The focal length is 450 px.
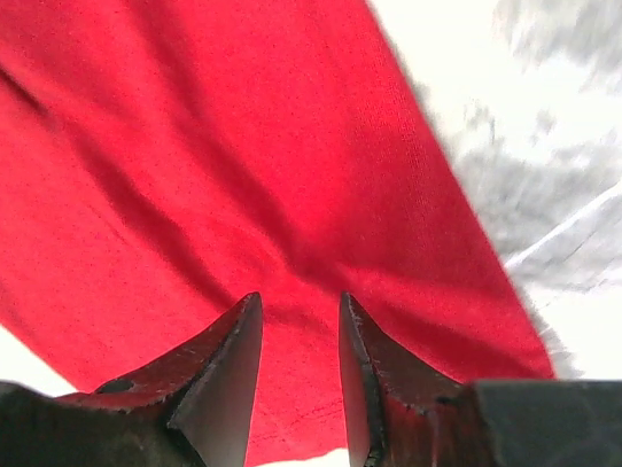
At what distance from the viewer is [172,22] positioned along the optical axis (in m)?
0.137

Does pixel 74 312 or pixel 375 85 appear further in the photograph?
pixel 74 312

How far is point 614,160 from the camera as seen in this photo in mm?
131

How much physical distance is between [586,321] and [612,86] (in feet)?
0.281

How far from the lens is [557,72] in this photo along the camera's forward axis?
0.402ft

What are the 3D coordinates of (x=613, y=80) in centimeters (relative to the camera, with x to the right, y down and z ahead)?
(8.1, -4.1, 12.0)

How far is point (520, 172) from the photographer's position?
5.48 inches

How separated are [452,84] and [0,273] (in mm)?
223

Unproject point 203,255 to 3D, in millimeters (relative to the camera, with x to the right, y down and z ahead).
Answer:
(-44, 9, 185)

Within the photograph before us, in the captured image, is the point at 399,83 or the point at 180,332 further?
the point at 180,332

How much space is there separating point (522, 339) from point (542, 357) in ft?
0.041

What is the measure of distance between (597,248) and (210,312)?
0.494 feet

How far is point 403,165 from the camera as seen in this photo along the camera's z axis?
144 mm

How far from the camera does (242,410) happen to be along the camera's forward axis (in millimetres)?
117

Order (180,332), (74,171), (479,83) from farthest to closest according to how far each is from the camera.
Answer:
(180,332)
(74,171)
(479,83)

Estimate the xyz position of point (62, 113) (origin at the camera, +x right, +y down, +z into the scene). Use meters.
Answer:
(-0.089, -0.043, 0.162)

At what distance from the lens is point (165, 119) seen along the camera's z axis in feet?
0.510

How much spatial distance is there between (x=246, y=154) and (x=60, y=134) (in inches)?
2.81

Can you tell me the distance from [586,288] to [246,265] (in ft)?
0.415

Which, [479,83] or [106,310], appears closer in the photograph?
[479,83]

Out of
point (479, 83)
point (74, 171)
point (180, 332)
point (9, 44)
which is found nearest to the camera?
point (479, 83)

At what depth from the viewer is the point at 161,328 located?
8.56 inches

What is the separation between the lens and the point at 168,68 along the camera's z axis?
14.5 centimetres
